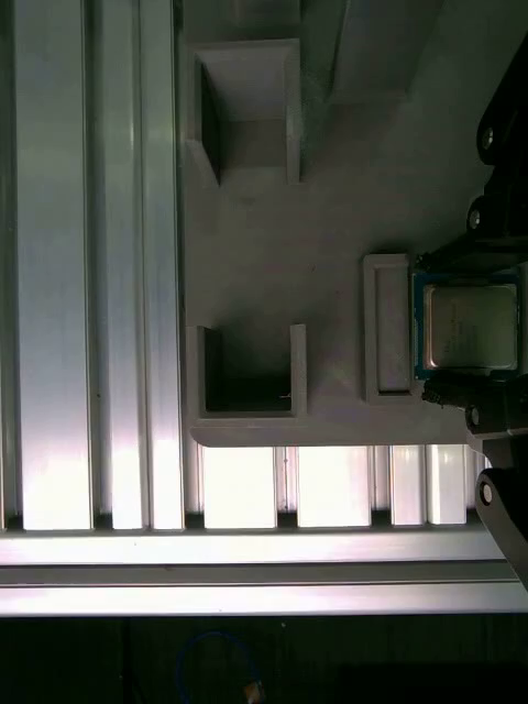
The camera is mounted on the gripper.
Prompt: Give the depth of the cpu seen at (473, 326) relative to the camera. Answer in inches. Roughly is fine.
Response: 6 inches

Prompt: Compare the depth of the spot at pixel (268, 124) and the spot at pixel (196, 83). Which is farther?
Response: the spot at pixel (268, 124)

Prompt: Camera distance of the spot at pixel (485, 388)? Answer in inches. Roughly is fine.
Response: 4 inches

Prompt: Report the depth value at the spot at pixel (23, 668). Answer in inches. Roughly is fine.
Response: 41 inches

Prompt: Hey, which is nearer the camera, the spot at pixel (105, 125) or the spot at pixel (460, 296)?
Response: the spot at pixel (460, 296)

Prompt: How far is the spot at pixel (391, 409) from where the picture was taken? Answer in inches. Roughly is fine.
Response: 7 inches

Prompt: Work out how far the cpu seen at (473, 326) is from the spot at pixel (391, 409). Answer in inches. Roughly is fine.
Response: 2 inches

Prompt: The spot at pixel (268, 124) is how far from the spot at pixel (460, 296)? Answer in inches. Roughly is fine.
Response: 4 inches

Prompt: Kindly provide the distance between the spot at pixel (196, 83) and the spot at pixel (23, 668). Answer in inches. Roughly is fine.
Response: 54 inches

